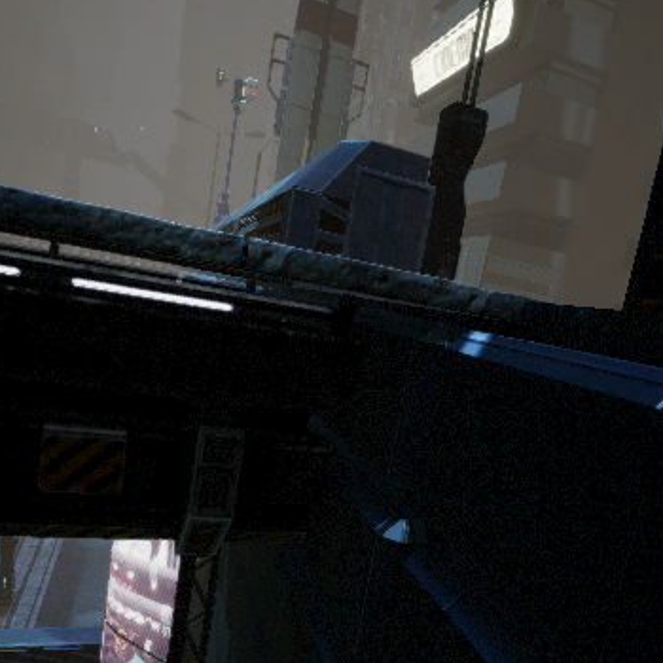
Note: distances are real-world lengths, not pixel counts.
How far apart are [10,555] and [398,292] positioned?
22.0 m

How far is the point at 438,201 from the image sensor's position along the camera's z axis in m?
9.55

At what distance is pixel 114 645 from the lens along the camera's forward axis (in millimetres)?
11095

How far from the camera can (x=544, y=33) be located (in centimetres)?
2525

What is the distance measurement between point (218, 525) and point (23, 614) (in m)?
20.8

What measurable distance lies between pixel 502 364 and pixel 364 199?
680cm

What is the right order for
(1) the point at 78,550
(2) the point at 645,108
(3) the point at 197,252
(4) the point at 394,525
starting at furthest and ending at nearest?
(2) the point at 645,108
(1) the point at 78,550
(4) the point at 394,525
(3) the point at 197,252

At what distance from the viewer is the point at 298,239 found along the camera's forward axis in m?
8.39

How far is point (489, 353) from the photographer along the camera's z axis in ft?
7.12

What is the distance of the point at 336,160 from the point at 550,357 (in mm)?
7210

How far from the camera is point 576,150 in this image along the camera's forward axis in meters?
26.7

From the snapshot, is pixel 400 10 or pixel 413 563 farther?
pixel 400 10

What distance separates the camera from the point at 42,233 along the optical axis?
678 cm

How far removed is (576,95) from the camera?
2645 cm

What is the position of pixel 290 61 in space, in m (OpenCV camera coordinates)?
(-1.33, -9.73, 24.20)

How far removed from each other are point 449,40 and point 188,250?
32432mm

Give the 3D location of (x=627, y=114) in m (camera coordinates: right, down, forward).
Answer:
(12.91, -9.17, 26.63)

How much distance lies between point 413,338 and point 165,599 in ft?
29.4

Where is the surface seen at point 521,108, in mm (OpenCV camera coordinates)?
(7810, -8772, 25298)

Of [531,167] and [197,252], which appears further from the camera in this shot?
[531,167]

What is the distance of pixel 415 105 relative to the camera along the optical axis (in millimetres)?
35444

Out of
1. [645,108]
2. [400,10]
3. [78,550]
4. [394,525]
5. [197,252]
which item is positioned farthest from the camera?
[400,10]

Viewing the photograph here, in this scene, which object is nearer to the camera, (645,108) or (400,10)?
(645,108)
